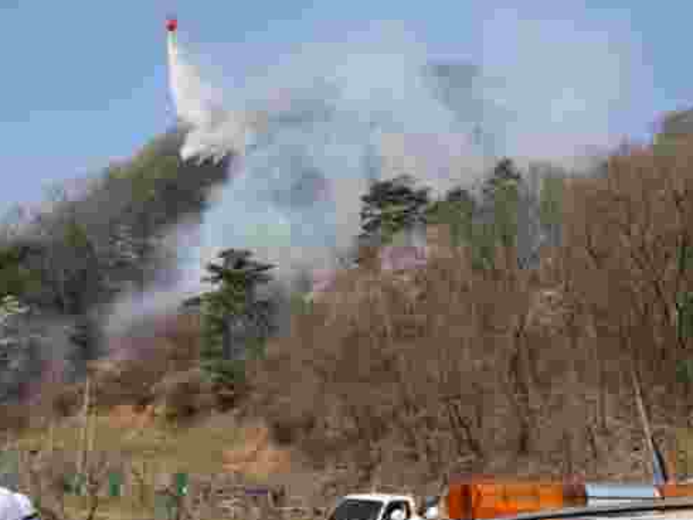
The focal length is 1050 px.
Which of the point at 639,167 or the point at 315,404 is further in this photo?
the point at 315,404

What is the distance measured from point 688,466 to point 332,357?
16.6 metres

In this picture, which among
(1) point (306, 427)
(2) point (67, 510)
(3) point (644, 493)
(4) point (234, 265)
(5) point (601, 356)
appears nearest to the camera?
(3) point (644, 493)

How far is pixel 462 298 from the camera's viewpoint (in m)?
36.7

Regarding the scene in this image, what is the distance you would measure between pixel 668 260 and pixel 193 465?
3073 cm

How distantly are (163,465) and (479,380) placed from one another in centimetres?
2482

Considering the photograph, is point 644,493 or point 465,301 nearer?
point 644,493

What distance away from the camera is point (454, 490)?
1318 centimetres

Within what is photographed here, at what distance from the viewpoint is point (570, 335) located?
116 feet

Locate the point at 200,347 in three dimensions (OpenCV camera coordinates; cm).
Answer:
(-1042, 627, 7490)

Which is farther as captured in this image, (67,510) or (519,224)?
(519,224)

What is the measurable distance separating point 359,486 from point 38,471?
20.8 meters

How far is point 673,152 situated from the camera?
4126cm

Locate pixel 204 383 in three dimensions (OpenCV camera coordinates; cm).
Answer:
(-939, 817, 6952)

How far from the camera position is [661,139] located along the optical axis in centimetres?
5613

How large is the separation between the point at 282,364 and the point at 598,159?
19.9 metres

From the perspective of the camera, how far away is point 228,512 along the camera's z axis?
22.8 m

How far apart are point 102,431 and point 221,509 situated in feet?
158

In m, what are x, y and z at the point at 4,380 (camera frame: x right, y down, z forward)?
(-23.84, 8.41, 73.09)

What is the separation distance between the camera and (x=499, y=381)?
3548 cm

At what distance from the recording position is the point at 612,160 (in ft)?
117

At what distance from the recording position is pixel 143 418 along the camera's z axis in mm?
71265

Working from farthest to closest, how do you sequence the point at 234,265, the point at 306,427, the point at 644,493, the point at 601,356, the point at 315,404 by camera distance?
the point at 234,265 > the point at 306,427 > the point at 315,404 > the point at 601,356 > the point at 644,493
